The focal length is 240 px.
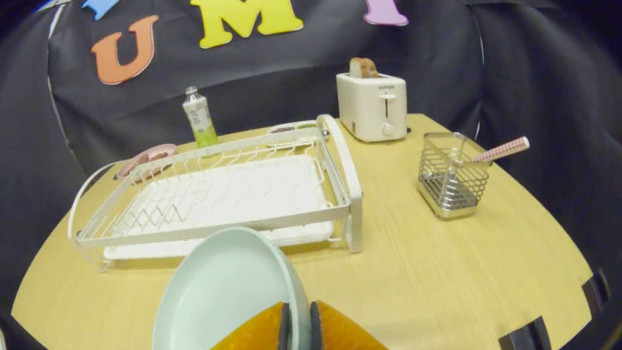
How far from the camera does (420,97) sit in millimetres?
806

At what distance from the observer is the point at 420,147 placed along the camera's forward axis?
0.52 m

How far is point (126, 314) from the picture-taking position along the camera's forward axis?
182 mm

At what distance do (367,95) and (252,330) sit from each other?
1.662ft

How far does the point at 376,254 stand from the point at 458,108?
875 millimetres

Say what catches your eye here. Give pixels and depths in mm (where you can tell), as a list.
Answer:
- small white-and-green tube (199, 117): 549 mm
- white wire dish rack (221, 196)
- cream toaster (372, 107): 492 mm
- small square metal wire basket (451, 177)

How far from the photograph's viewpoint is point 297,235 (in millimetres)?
274

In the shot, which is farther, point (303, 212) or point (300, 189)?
point (300, 189)

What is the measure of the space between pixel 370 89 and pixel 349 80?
8.8 centimetres

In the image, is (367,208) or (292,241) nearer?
(292,241)

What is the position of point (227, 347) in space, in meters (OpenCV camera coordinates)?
(-0.038, 0.087, 0.076)

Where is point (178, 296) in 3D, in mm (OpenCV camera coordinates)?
(-141, 140, 195)

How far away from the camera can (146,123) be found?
74.7cm

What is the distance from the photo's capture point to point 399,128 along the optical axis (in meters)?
0.51

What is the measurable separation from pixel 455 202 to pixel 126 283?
1.591 feet

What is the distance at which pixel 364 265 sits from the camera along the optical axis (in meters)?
0.26

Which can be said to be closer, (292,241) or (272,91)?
(292,241)

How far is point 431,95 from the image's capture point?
0.80 metres
